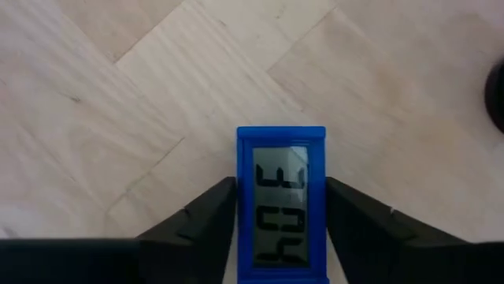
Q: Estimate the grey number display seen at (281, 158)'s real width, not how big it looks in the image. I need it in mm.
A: 20 millimetres.
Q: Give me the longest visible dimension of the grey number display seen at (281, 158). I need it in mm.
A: 44 millimetres.
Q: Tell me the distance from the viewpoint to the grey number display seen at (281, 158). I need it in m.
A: 0.097 metres.
